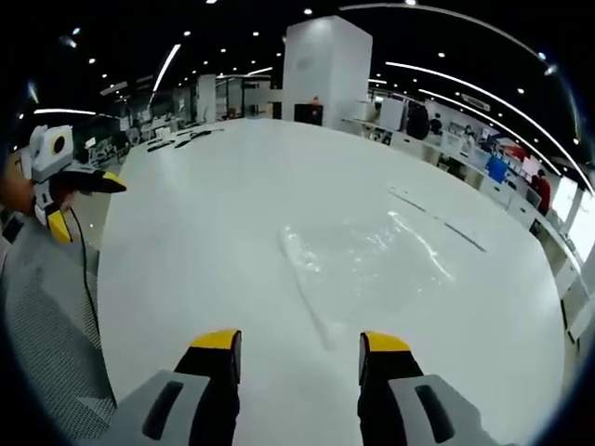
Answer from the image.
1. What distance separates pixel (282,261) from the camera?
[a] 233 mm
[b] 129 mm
[a]
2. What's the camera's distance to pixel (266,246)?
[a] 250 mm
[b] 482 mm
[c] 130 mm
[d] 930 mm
[a]
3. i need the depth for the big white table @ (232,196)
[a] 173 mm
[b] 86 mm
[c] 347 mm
[c]
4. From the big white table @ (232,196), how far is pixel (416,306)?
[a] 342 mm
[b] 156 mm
[a]
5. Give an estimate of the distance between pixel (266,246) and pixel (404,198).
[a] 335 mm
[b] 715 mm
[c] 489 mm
[a]
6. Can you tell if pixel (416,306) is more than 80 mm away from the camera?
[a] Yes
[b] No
[a]
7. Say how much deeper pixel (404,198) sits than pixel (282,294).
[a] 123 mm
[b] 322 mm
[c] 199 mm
[c]
